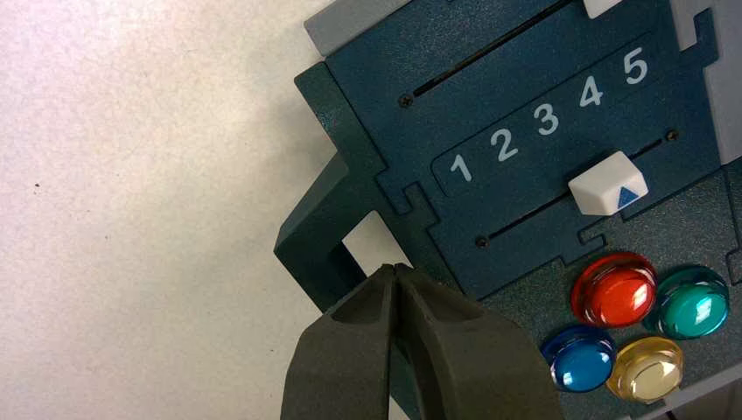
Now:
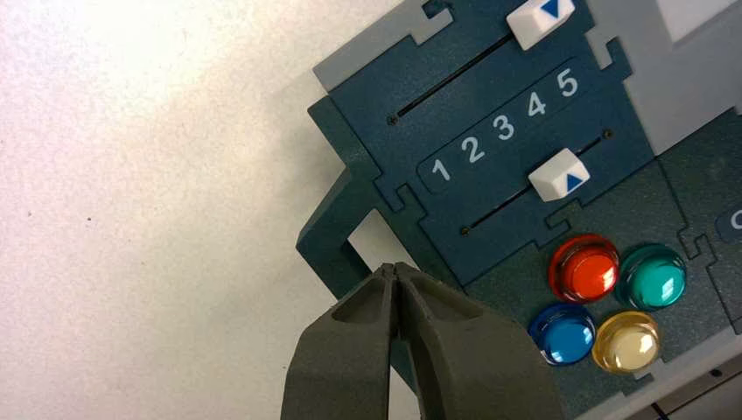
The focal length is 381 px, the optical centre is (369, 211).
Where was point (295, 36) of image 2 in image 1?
out of view
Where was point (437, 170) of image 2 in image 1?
[457, 167]
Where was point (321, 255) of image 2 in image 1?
[304, 261]
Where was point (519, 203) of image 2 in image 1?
[551, 213]
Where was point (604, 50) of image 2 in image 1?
[689, 25]
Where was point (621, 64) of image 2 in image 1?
[707, 45]
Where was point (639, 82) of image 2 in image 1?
[723, 72]
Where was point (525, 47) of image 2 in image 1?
[593, 14]
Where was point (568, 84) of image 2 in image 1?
[635, 68]
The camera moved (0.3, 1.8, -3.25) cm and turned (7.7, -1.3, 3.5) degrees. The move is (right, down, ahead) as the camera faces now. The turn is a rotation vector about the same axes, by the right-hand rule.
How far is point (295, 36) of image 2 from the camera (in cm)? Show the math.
In image 1: out of view, so can't triangulate
Estimated depth ≈ 22.3 cm
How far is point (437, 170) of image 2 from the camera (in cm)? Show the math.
In image 1: (457, 167)
Lens distortion: small
Corrected for the turn = (457, 167) rotated by (-7.7, 1.3, -3.5) degrees = (464, 213)
Disparity in y = 213 − 170 = 43 px
Pixels from centre = 213 − 211 = 2 px
Depth = (focal length × move down − pixels from centre × move ahead) / disparity = (381 × 1.8 − 2 × (-3.25)) / 43 = (685.8 − (-6.5)) / 43 = 692.3 / 43 = 16.1 cm
